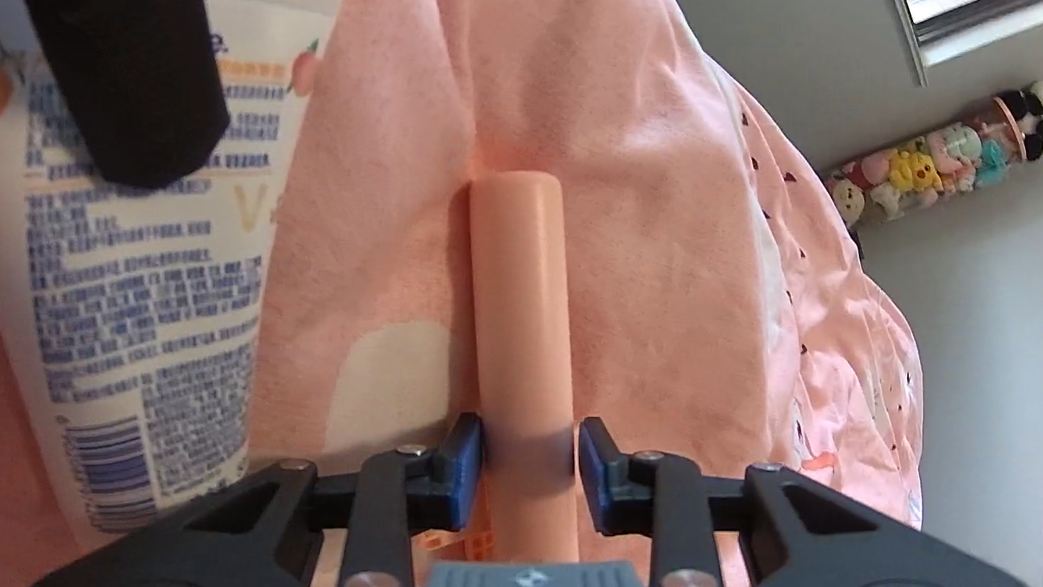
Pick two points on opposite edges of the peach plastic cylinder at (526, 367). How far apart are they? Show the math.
Actual size ≈ 2.2 cm
Opposite edges: (478, 370), (571, 365)
Size in pixels = √((571 − 478)² + (370 − 365)²) = 93 px
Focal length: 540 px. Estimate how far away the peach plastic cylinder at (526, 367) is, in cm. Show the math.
Distance from the camera = focal length × actual size ÷ size in pixels = 540 × 2.2 ÷ 93 = 12.8 cm
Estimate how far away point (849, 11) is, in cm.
117.2
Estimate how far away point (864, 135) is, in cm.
165.9
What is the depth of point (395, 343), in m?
0.14
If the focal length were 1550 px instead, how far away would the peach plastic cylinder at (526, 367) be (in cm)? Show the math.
Distance from the camera = focal length × actual size ÷ size in pixels = 1550 × 2.2 ÷ 93 = 36.7 cm
